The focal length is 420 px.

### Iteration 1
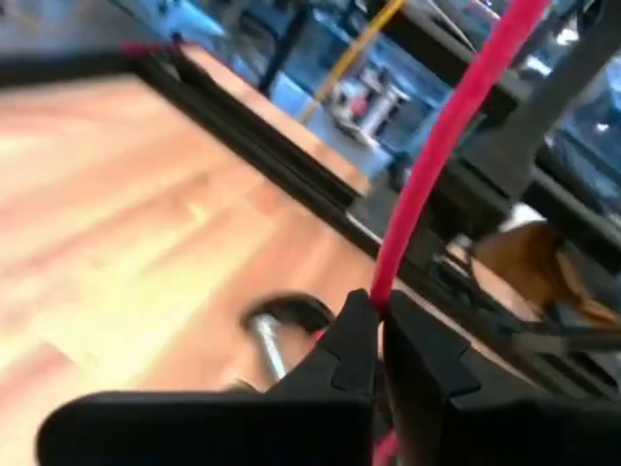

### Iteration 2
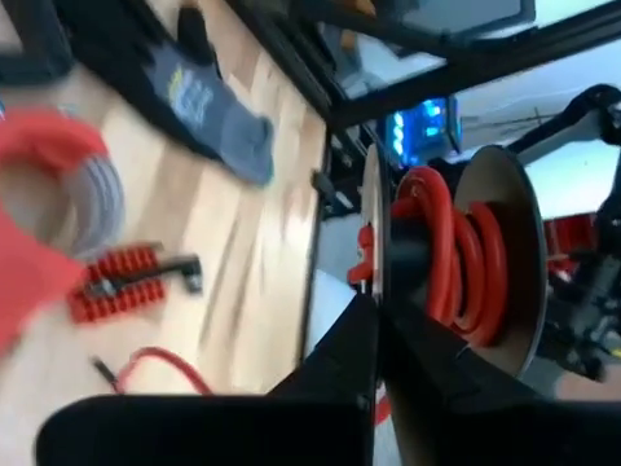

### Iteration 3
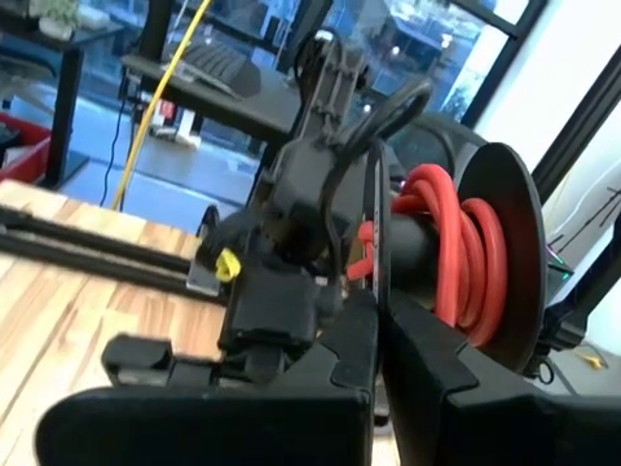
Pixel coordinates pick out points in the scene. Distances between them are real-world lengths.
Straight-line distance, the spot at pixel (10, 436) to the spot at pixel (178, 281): 0.288 meters.
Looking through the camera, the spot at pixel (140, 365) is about 0.237 meters away.
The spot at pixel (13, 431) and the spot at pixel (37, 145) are 1.969 meters apart.
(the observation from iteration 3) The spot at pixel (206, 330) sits 0.608 meters from the camera.
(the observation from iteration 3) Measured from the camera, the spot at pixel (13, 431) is 0.404 meters away.
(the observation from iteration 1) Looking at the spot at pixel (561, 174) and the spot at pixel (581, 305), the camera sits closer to the spot at pixel (561, 174).
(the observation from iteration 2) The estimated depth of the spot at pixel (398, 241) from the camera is 0.119 meters.
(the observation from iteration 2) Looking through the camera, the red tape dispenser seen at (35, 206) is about 0.272 meters away.
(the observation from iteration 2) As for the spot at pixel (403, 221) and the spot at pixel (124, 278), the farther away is the spot at pixel (124, 278).
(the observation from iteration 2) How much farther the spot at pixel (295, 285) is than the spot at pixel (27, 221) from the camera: 0.233 meters.
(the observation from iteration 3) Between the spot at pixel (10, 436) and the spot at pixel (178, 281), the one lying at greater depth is the spot at pixel (178, 281).
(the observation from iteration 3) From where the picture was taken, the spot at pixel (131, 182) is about 2.513 meters away.
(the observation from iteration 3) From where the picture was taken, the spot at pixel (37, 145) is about 2.000 meters away.
